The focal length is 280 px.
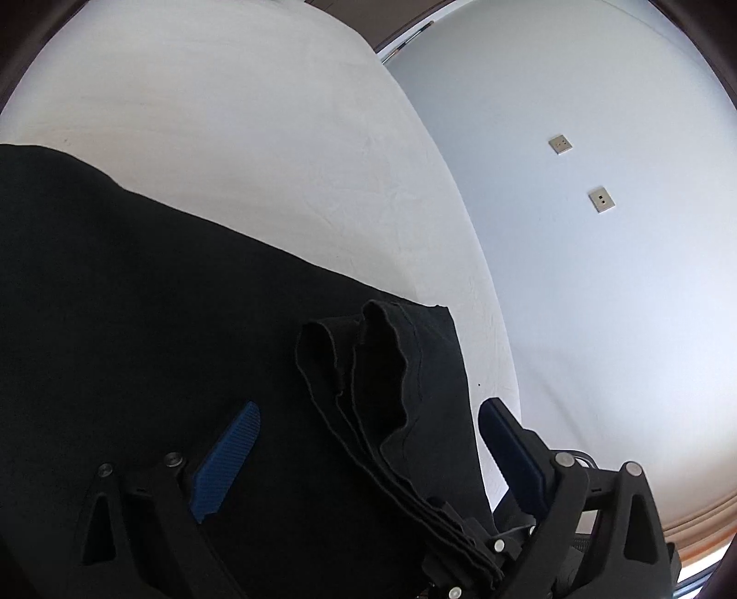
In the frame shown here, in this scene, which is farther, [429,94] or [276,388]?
[429,94]

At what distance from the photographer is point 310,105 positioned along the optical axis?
0.23m

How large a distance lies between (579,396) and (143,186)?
4.970 feet

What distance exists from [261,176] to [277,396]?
0.14 m

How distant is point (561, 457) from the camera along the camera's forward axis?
6.7 centimetres

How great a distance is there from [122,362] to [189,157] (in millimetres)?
125

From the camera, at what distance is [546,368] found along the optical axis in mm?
1126

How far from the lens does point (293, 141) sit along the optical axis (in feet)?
0.62

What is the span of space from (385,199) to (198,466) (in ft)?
0.83

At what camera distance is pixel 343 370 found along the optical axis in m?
0.13

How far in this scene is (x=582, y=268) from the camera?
0.98 meters

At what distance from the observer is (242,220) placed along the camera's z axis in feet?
0.48

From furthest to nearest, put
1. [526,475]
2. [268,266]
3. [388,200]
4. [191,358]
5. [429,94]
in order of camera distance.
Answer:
1. [429,94]
2. [388,200]
3. [268,266]
4. [191,358]
5. [526,475]

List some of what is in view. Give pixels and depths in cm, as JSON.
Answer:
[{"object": "white bed", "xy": [231, 138], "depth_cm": 14.9}, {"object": "black pants", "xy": [138, 323], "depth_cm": 8.6}]

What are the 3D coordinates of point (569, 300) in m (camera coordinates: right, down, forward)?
(0.931, -0.089, 1.036)

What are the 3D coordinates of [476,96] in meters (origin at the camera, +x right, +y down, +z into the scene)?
(0.703, -1.402, 1.256)

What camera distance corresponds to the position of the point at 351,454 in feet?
0.41

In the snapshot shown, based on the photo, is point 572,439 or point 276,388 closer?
point 276,388
